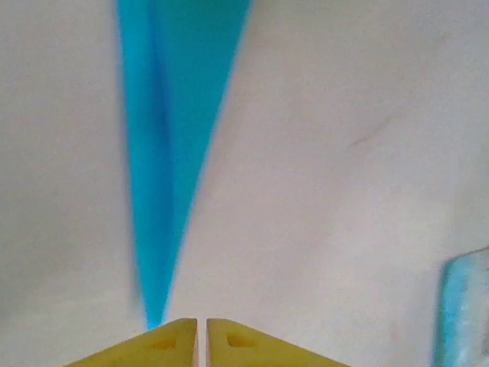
<question>how far till the fingertips are even with the paper near (172, 78)</question>
<answer>Approximately 52 mm.</answer>
<question>For a straight-on approach to the paper near (172, 78), what lateral and vertical repositioning does the gripper need first?</question>
<answer>Left by 8 mm, up by 44 mm.</answer>
